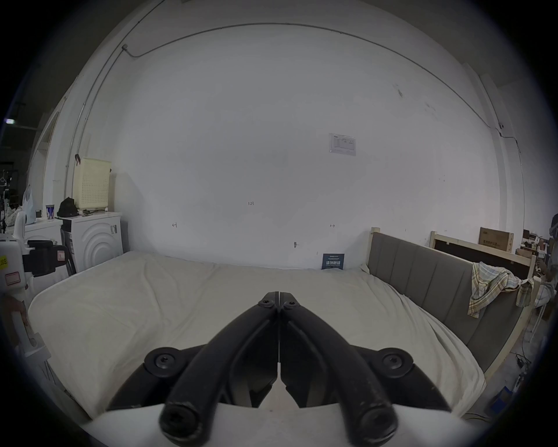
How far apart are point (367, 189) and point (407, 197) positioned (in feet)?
1.522

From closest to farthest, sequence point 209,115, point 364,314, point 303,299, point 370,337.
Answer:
point 370,337 < point 364,314 < point 303,299 < point 209,115

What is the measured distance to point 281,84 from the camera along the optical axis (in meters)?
1.069

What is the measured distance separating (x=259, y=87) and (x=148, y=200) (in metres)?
1.370

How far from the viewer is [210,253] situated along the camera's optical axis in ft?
3.965

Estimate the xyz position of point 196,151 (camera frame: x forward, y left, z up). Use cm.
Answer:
(112.9, 66.0, 57.3)

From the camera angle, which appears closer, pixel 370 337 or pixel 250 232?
pixel 370 337

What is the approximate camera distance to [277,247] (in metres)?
1.212

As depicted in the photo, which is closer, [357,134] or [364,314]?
[364,314]

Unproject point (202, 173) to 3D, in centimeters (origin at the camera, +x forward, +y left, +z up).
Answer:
(115.0, 58.7, 38.4)

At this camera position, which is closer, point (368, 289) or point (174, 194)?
point (368, 289)

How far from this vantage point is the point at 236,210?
1.181 m

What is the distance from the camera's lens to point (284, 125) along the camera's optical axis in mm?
1119

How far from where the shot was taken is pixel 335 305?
68.6cm

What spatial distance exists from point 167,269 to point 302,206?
1.043 meters

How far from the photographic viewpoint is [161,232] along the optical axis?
46.85 inches

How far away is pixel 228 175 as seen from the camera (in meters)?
1.155

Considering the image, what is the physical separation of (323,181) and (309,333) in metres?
1.205

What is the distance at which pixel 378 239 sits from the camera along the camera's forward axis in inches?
40.28

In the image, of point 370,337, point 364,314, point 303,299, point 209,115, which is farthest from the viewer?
point 209,115

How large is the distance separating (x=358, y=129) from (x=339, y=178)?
48.9 cm

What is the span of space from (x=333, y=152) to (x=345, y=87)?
712mm

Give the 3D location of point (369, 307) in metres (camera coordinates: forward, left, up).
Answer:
(0.635, -0.424, -0.391)
